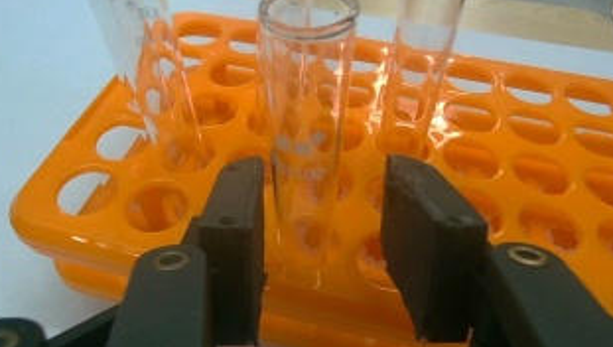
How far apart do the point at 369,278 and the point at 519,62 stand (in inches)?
8.66

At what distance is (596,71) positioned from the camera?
0.884 feet

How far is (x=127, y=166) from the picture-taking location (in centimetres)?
13.2

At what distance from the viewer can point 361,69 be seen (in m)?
0.175

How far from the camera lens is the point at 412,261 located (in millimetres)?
85

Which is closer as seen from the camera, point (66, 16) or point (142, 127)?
point (142, 127)

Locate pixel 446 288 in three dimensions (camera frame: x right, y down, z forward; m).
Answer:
(0.026, 0.021, 0.078)

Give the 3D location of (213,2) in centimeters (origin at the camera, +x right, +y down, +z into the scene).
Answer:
(-6.4, -11.8, 30.1)

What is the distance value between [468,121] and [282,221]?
0.090 m

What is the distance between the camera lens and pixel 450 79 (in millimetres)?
179

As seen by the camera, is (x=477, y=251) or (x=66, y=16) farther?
(x=66, y=16)

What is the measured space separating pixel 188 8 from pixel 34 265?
200 mm

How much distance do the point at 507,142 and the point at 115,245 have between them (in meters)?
0.129

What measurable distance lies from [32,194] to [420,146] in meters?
0.122

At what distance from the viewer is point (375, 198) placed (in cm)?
13.1

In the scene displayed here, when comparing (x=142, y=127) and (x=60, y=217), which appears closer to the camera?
(x=60, y=217)

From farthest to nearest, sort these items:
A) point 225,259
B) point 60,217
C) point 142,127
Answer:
point 142,127 > point 60,217 > point 225,259

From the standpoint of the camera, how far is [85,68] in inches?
9.59

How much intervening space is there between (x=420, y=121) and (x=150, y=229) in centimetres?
8.9

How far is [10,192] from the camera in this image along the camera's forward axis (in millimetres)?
181

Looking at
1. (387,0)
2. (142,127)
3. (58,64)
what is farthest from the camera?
(387,0)

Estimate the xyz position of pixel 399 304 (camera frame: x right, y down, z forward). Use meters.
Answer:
(0.024, 0.034, 0.108)

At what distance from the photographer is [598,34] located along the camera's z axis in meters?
0.340
